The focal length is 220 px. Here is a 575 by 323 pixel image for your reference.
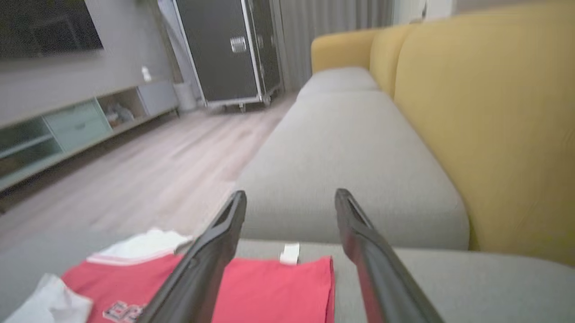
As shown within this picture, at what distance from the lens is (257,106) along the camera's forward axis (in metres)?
2.80

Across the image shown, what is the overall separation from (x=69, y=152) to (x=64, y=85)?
0.72 m

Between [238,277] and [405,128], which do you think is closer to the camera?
[238,277]

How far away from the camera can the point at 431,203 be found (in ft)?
1.47

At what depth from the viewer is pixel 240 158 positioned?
155.1 centimetres

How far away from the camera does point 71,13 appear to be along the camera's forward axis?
1819 millimetres

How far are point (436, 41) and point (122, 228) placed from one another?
59.03 inches

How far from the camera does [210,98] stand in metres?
2.56

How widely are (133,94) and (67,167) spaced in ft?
3.06

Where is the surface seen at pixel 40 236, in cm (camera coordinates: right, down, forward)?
(-56.1, 13.1, 47.4)

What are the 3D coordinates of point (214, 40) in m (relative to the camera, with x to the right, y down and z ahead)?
(-0.734, -1.409, 2.206)

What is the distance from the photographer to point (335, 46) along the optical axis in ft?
7.40

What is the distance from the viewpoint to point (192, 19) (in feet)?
7.01

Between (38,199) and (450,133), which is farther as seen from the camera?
(38,199)

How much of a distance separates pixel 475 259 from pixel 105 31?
3.31 meters

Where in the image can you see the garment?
(269, 287)

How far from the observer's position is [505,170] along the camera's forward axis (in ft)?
1.25

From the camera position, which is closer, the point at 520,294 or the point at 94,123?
the point at 520,294
